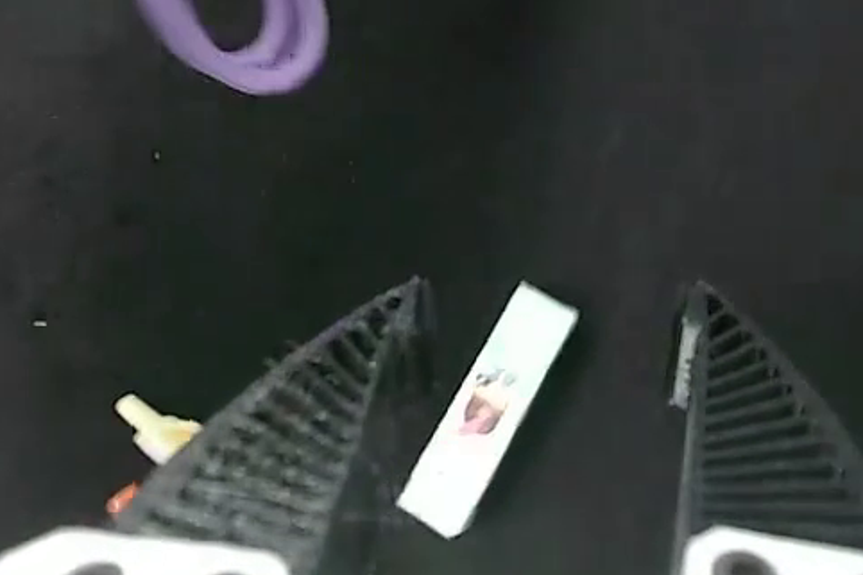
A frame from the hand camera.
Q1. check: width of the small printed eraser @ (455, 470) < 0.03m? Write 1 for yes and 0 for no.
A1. 1

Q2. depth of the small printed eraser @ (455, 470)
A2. The camera is 19cm from the small printed eraser @ (455, 470).

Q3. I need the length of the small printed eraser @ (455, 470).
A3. I'd say 6cm.

